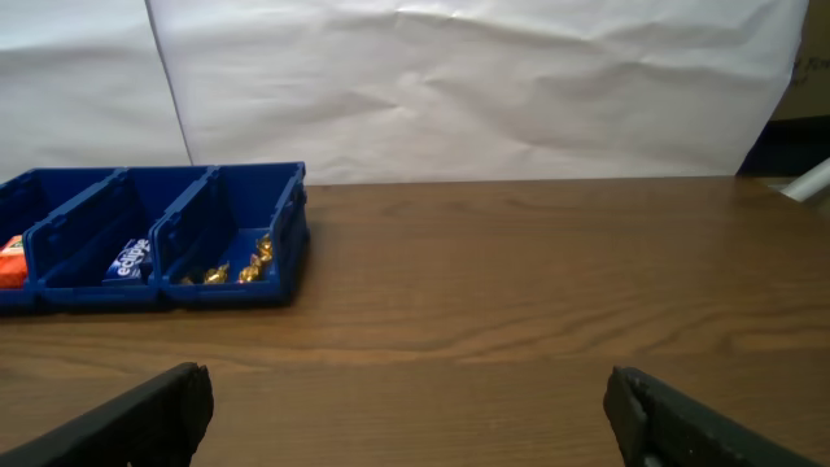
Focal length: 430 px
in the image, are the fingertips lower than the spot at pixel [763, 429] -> no
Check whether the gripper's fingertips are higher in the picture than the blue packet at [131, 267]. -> no
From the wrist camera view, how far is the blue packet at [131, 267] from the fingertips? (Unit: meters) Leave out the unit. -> 0.390
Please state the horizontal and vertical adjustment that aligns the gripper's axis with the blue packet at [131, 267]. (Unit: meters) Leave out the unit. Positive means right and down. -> -0.265, 0.136
